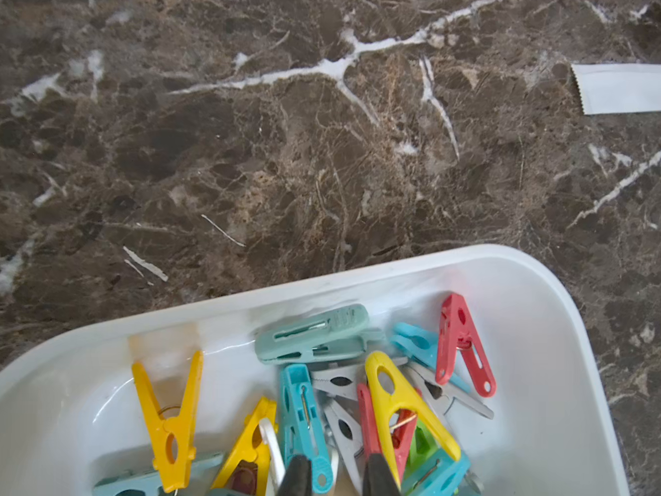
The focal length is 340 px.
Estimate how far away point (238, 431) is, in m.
0.172
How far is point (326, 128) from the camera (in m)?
0.209
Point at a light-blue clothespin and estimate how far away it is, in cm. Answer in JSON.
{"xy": [302, 427], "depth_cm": 16.0}
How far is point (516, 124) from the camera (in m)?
0.248
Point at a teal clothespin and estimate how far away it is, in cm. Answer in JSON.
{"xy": [432, 483], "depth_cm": 17.0}
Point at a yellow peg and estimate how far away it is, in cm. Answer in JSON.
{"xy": [169, 431], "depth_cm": 14.8}
